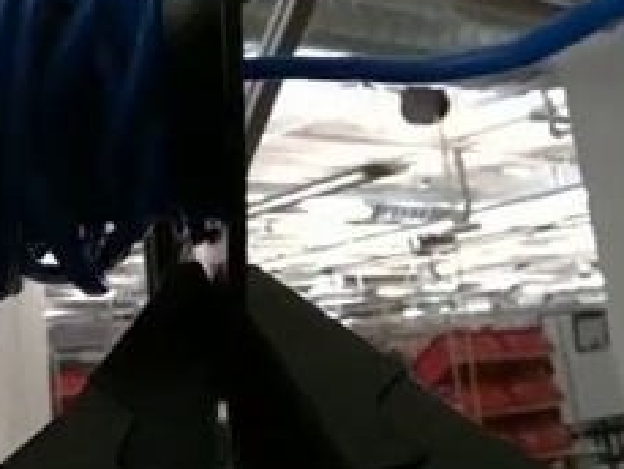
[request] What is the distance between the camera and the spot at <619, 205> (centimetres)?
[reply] That's 367.1 cm.
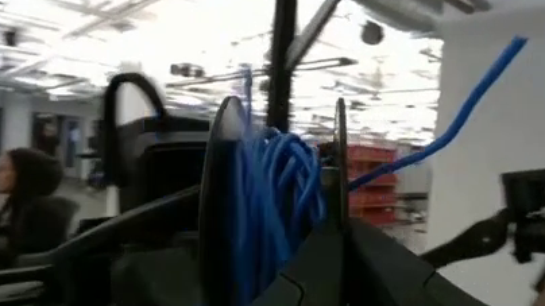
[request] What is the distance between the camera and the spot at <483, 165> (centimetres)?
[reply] That's 332.3 cm.
